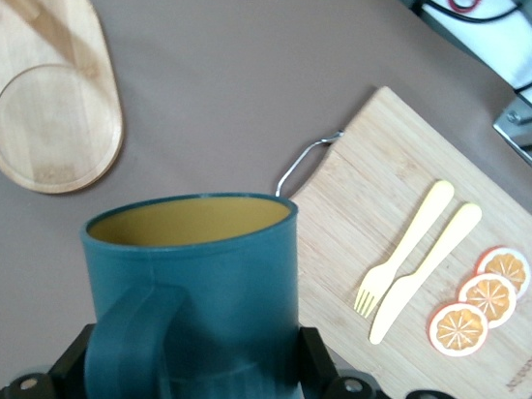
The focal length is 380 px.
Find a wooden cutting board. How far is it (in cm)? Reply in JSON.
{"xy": [363, 196], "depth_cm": 37.8}
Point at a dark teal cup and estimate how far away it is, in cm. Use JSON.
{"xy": [191, 356], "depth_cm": 11.6}
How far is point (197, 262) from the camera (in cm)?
10.9
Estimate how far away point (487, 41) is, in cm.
40.6
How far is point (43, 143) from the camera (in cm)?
37.2
